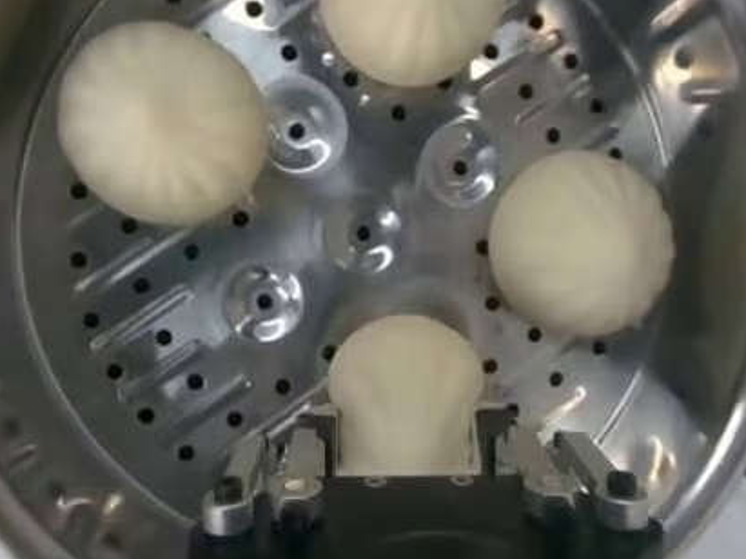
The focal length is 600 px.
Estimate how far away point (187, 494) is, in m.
0.251
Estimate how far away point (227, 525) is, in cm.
14.0
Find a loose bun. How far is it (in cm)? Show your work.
Location: (162, 122)
Edges: (111, 204), (214, 42)
Apparent span = √((214 − 111)² + (204 − 42)²) = 192 px
Physical span ≈ 7.0 cm
Depth = focal length × physical span / apparent span = 600 × 7.0 / 192 = 21.9 cm
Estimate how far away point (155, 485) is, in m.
0.247
